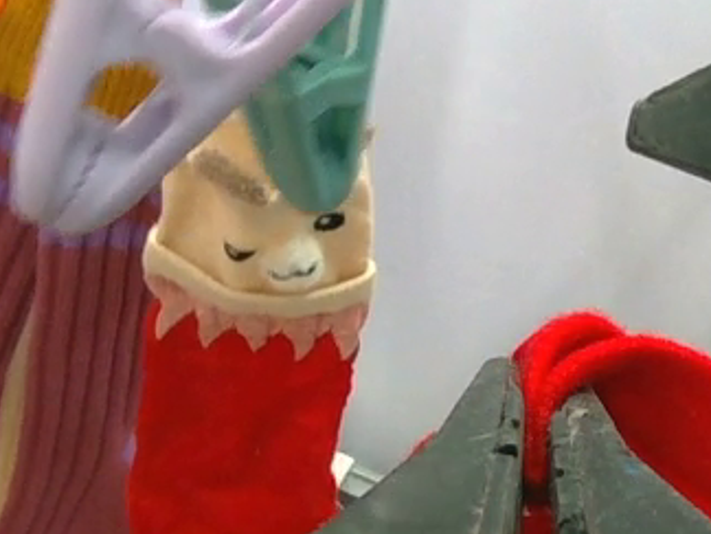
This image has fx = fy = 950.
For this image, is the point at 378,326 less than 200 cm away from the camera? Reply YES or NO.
YES

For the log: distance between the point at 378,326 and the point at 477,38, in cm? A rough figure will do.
It comes to 23 cm.

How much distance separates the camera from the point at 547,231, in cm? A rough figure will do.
Depth: 67 cm.

